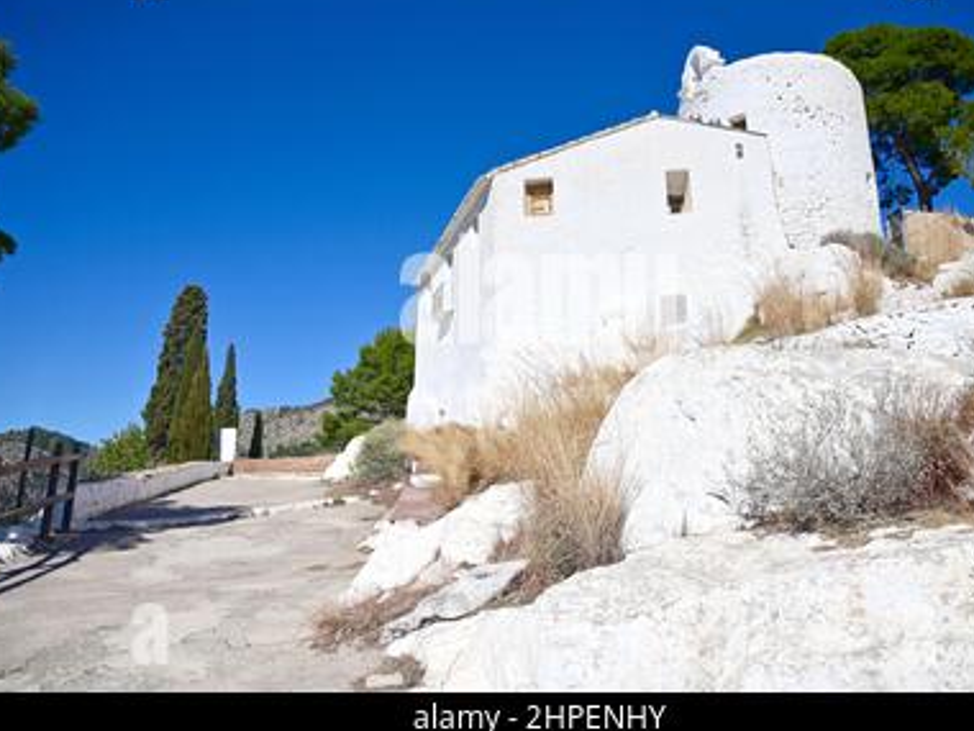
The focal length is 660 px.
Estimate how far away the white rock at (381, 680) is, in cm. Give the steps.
Edges: (363, 683), (404, 680)
Physical size ≈ 20.8 cm
Size in pixels = √((404 − 363)² + (683 − 680)²) = 41 px
Distance = focal length × physical size / size in pixels = 660 × 20.8 / 41 = 334.8 cm
